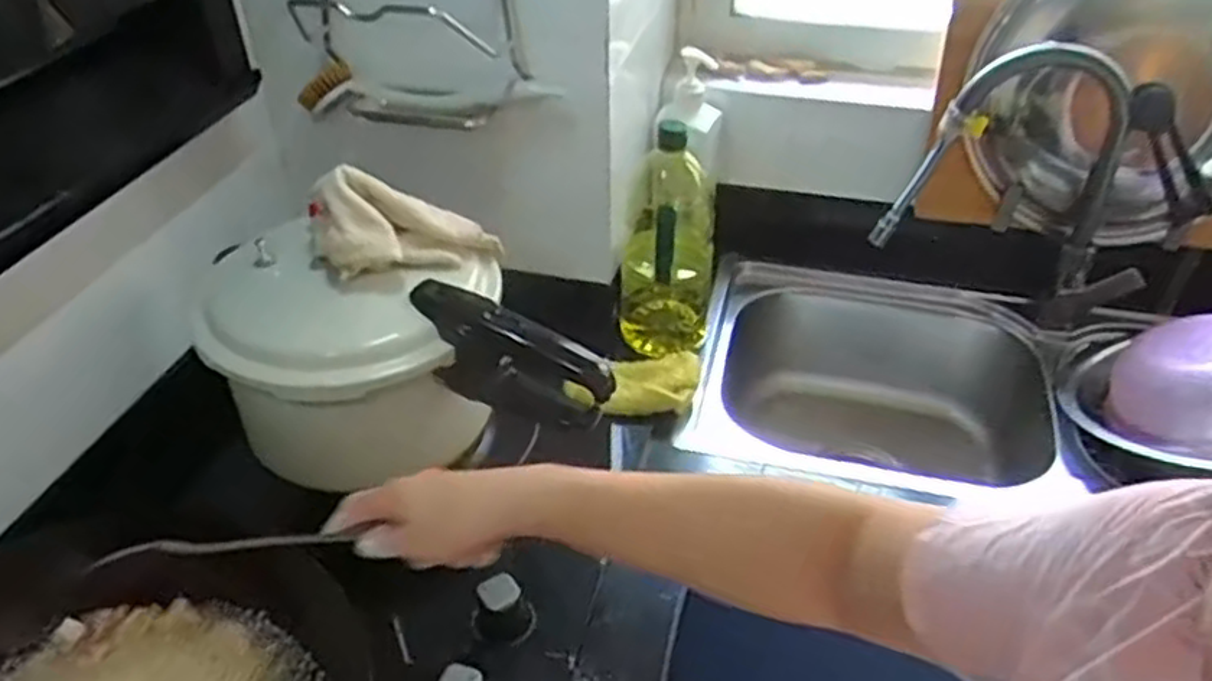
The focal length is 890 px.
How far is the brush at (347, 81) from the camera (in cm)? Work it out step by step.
Edges: (298, 94), (563, 89)
Real size across the view ≈ 29.7 cm
Size in pixels = √((563 - 298)² + (94 - 89)²) = 265 px
Distance from the camera = focal length × real size / size in pixels = 890 × 29.7 / 265 = 99.7 cm
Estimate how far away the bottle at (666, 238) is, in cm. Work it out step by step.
Edges: (677, 120), (660, 357)
Real size across the view ≈ 28.9 cm
Size in pixels = √((677 - 660)² + (357 - 120)²) = 238 px
Distance from the camera = focal length × real size / size in pixels = 890 × 28.9 / 238 = 108.1 cm
